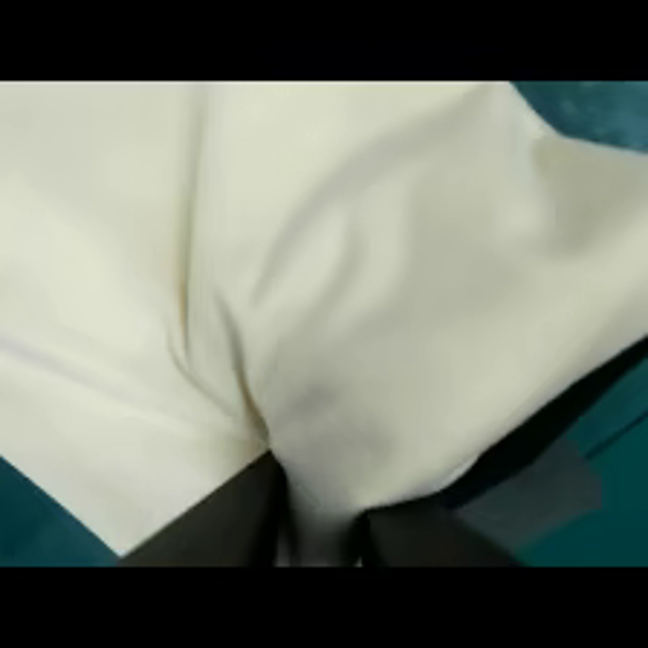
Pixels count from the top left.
Operator: Is point x=426, y=519 less than 30 centimetres away from where the picture was taken?
Robot: Yes.
Operator: Please tell me the depth of point x=409, y=513 as seen from the camera. In cm, please.
Robot: 12.5 centimetres.
Operator: Camera-to-point x=232, y=536 range (cm)?
Robot: 11.7 centimetres.
Operator: How far off is point x=224, y=519 from whoever took this picture (cm)?
Robot: 12.3 centimetres.
Operator: what is distance between point x=232, y=536 and point x=409, y=513
In cm, please.
Robot: 3.4 centimetres.
